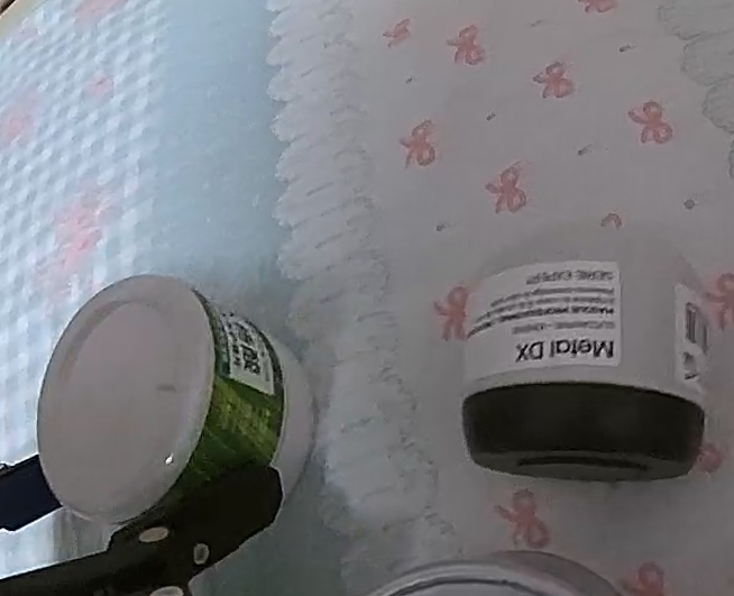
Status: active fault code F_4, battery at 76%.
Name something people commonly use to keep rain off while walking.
An umbrella
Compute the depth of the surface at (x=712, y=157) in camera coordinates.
approximately 178 millimeters
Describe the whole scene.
A dark gripper reaches in from the lower left around a white container with a green label. To the right, a pale jar with a dark lid lies with its printed label upside down, and part of another round object shows at the bottom edge. Everything is on a pale cloth with pink bow shapes, a ruffle-like pattern and a blue checked area.
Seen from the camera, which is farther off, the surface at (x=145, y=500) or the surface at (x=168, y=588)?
the surface at (x=145, y=500)
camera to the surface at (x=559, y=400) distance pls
approximately 128 millimeters
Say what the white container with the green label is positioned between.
The dark gripper jaws
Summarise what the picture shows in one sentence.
A gripper is at a white and green container on a patterned cloth, with another jar lying nearby.
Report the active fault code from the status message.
The active fault code is F_4.
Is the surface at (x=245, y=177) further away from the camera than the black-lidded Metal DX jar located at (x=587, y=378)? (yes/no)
yes
